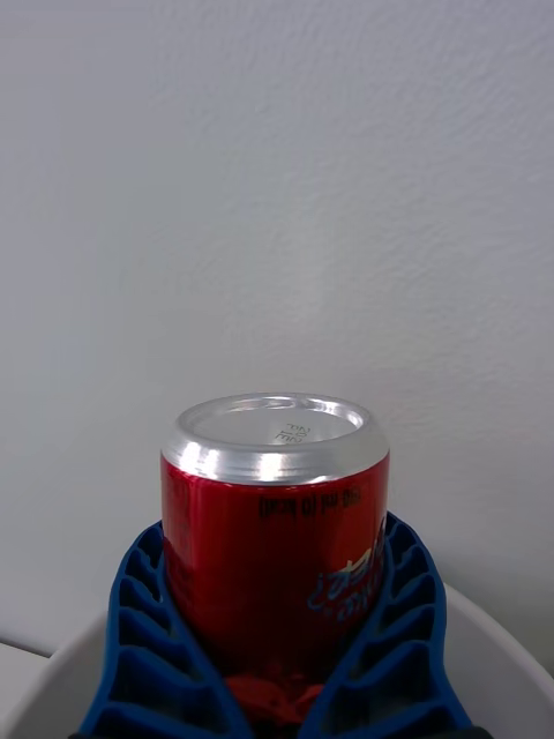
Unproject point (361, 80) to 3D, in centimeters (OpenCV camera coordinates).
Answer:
(3.0, -10.0, 15.5)

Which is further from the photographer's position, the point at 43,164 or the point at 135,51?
the point at 43,164

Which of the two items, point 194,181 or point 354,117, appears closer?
point 354,117

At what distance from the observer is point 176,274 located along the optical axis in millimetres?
205

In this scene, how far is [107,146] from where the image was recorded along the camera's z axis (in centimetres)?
19.5

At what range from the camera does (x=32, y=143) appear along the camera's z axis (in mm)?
207

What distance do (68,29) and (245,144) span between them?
89 millimetres

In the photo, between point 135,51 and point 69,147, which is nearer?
point 135,51

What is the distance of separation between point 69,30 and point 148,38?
0.122ft

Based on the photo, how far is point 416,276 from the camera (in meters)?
0.172

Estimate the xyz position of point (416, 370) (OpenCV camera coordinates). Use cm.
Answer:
(5.7, 0.0, 18.4)

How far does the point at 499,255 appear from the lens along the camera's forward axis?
16.0cm

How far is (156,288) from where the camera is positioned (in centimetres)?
21.1

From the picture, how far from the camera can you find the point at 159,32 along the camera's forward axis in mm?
171

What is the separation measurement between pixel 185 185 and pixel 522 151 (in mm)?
126

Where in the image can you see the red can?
[274,520]

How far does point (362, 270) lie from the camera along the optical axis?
0.178 metres

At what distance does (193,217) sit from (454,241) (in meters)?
0.106
